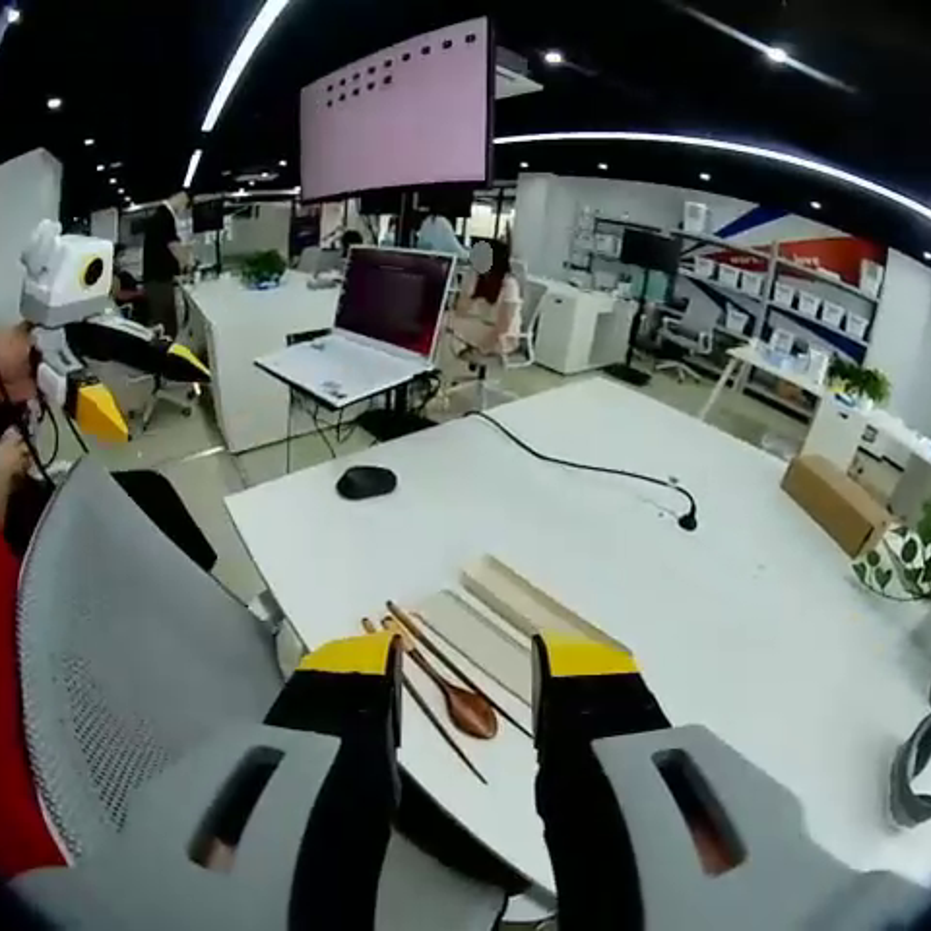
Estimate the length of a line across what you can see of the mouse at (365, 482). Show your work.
Physical span ≈ 9.5 cm
Opposite edges: (338, 482), (396, 482)
Apparent span = 396 - 338 = 58 px
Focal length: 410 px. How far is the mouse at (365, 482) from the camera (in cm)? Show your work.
Depth = focal length × physical span / apparent span = 410 × 9.5 / 58 = 67.2 cm
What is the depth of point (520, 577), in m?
0.494
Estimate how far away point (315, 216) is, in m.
4.042
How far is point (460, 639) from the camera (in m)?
0.429
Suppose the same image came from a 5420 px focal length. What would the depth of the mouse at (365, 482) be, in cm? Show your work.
Depth = focal length × physical span / apparent span = 5420 × 9.5 / 58 = 887.8 cm
